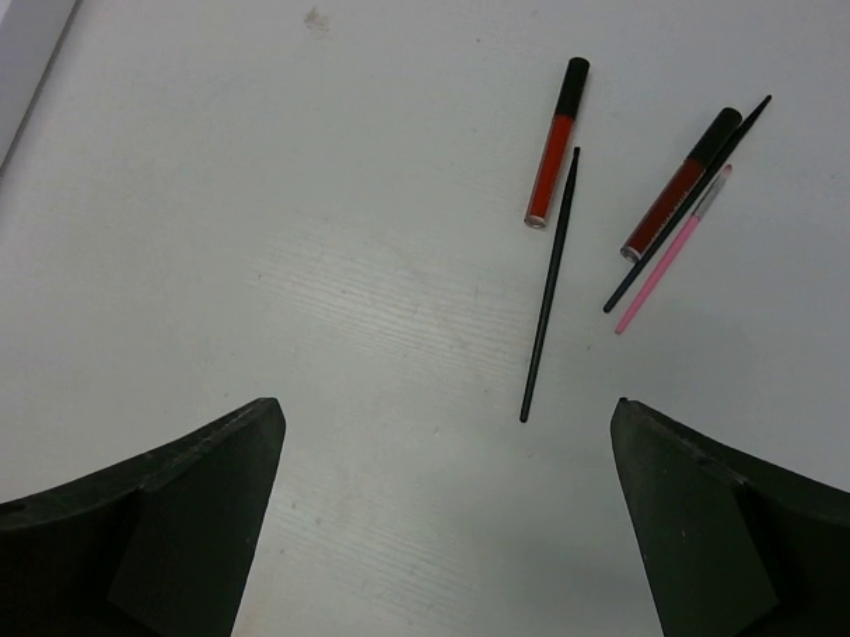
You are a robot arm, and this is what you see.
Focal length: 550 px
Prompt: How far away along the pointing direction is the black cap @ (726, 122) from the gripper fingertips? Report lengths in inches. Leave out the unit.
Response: 8.4

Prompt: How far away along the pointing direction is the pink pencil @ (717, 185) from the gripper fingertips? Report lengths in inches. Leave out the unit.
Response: 7.5

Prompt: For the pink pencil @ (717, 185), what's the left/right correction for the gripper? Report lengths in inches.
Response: right by 6.1

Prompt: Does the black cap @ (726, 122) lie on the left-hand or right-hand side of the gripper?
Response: right

